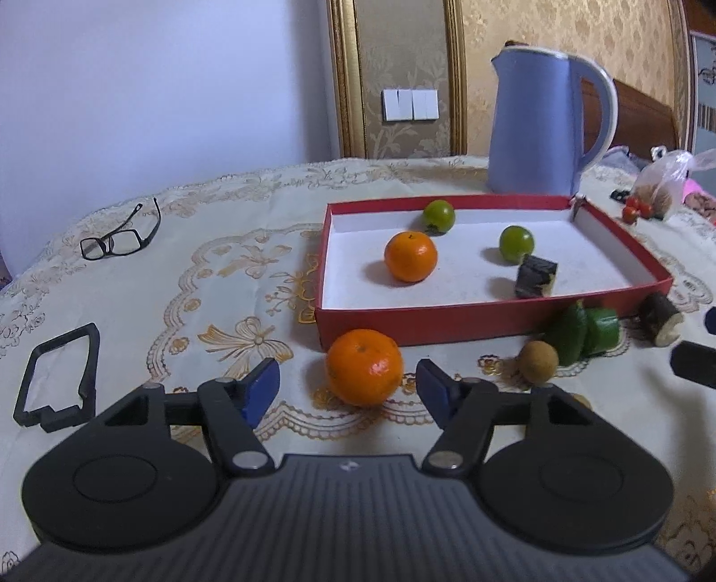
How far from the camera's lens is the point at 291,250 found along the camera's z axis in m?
0.338

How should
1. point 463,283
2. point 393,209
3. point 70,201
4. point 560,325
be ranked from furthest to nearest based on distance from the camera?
point 70,201 → point 393,209 → point 463,283 → point 560,325

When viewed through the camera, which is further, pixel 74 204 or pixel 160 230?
pixel 74 204

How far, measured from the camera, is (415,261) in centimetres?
25.5

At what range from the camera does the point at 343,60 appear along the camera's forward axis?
715 mm

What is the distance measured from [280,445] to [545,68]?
1.646 ft

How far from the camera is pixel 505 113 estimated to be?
393 mm

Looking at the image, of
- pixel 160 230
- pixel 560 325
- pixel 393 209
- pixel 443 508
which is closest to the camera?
pixel 443 508

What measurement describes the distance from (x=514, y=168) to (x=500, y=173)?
0.029 metres

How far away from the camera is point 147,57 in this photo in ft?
2.072

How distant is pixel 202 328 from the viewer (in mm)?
243

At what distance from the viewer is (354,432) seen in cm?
16.5

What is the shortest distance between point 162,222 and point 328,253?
310 millimetres

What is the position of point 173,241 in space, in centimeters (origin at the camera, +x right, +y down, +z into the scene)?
(-22.7, -5.3, 39.0)

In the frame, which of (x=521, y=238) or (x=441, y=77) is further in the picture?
(x=441, y=77)

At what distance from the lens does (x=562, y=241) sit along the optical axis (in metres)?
0.315

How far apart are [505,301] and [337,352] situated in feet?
0.353

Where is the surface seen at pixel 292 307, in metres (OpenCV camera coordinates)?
(-0.043, 0.019, 0.257)

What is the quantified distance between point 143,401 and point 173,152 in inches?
36.55

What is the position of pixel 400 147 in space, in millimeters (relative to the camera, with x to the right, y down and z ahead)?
(150, -390, 899)

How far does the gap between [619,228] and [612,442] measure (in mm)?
338

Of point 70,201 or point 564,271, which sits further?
point 70,201

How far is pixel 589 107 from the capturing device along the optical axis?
96.1 centimetres
